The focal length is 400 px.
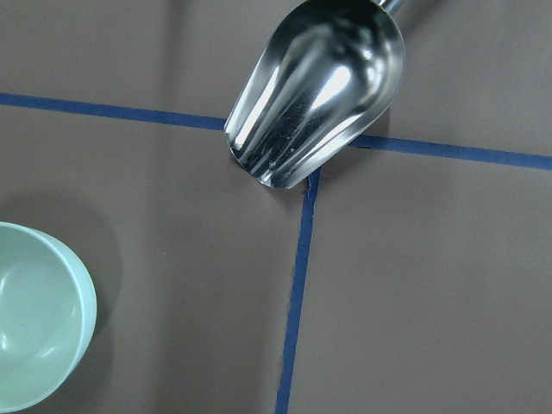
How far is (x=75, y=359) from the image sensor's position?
0.933 ft

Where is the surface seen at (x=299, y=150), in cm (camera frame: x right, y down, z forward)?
(1.7, -4.1, 29.9)

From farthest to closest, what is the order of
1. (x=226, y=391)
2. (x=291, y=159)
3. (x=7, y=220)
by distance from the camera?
(x=7, y=220)
(x=226, y=391)
(x=291, y=159)

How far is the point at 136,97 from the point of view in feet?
1.09

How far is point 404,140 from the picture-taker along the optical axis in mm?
311

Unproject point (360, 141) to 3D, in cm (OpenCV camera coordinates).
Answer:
(6.5, -5.0, 31.4)

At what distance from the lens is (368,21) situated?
0.27 metres

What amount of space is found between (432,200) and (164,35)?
10.02 inches

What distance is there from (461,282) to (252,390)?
18.5cm

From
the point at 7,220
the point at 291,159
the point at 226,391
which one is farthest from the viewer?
the point at 7,220

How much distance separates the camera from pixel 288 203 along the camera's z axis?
32.0 cm

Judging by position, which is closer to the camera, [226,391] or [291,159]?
[291,159]

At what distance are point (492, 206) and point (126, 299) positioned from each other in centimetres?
30.2

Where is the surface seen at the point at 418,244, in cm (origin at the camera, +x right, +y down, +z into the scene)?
(11.0, 3.0, 30.9)

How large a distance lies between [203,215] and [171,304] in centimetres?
7.8

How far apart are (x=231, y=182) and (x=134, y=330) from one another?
147 mm

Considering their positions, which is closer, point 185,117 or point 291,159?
point 291,159

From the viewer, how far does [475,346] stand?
11.97 inches

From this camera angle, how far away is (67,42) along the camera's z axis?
0.34 meters

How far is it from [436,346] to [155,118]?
28.8 cm

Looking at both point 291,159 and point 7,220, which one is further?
point 7,220

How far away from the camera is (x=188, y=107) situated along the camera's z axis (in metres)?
0.33

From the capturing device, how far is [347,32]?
284 millimetres
